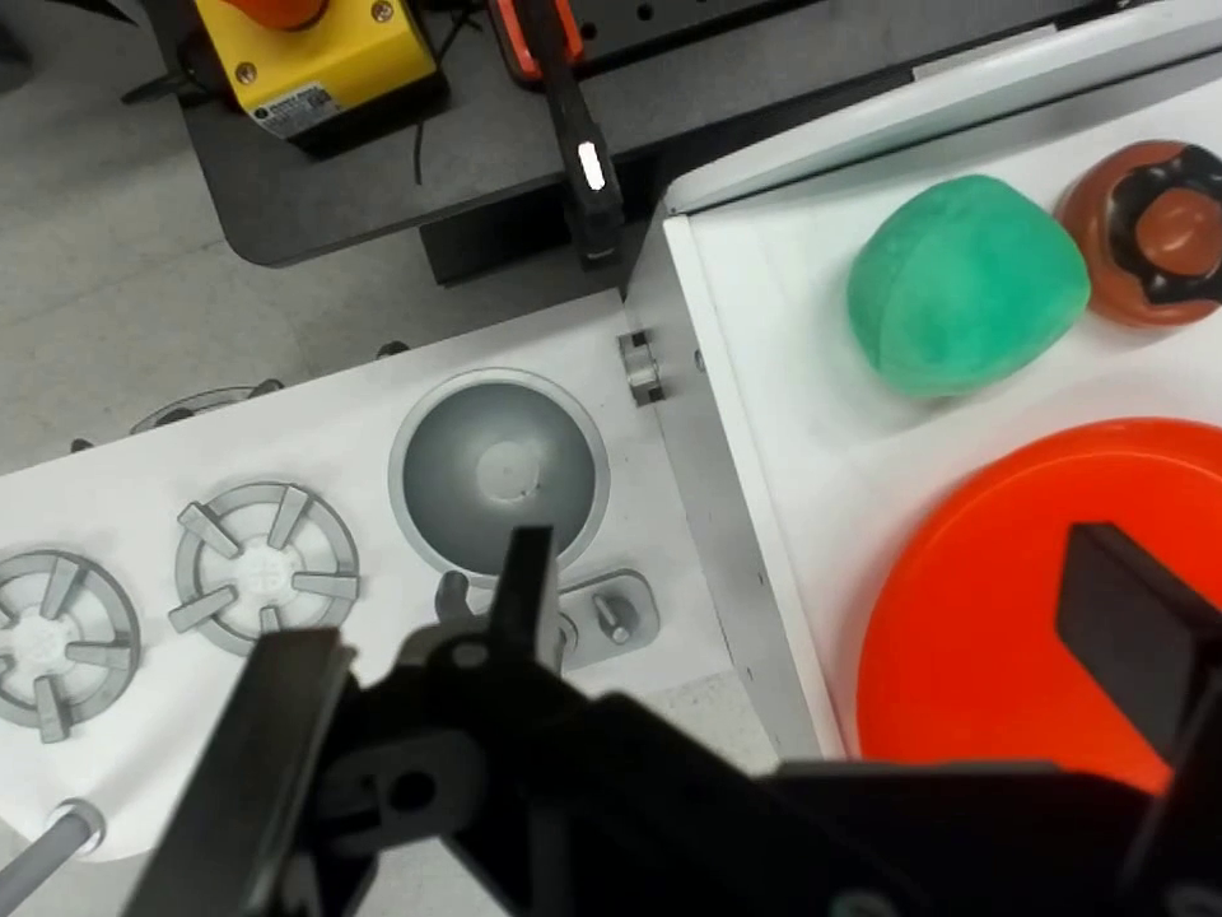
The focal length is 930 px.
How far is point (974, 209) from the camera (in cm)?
26.3
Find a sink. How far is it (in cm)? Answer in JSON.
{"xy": [499, 473], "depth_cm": 73.1}
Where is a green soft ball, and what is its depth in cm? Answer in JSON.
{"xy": [964, 288], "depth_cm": 25.9}
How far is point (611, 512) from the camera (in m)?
0.707
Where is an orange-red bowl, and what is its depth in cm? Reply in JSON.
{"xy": [1013, 599], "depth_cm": 32.0}
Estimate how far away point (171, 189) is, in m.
1.118
